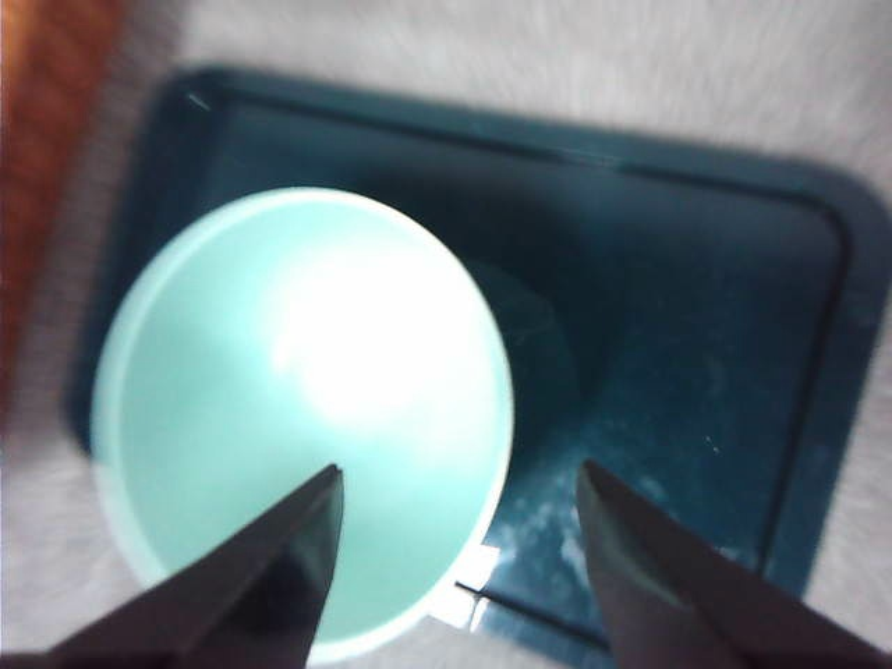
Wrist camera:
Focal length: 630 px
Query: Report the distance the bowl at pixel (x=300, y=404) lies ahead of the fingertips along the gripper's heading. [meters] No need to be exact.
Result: 0.10 m
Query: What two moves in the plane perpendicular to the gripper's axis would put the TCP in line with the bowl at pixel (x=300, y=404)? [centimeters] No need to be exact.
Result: Left 6 cm, down 3 cm
